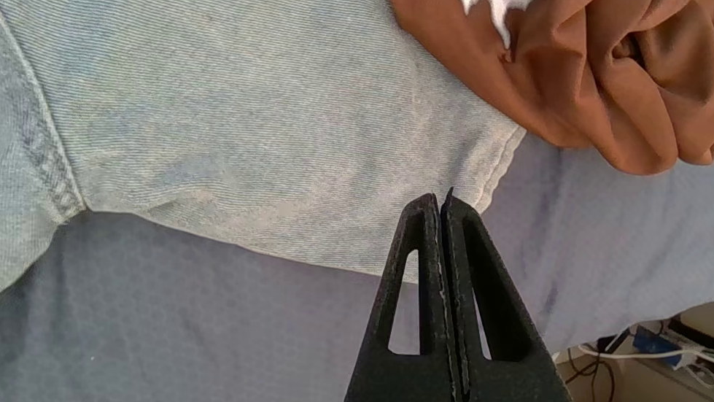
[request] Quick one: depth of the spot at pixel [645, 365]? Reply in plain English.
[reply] I'd say 46.5 in.
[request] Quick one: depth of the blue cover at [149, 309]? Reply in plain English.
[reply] I'd say 10.0 in.
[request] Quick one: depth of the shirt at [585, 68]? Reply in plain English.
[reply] I'd say 10.2 in.
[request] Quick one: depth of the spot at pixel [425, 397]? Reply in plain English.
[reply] I'd say 2.9 in.
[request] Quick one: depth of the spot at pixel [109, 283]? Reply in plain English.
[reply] I'd say 9.6 in.
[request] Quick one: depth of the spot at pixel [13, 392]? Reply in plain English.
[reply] I'd say 9.3 in.
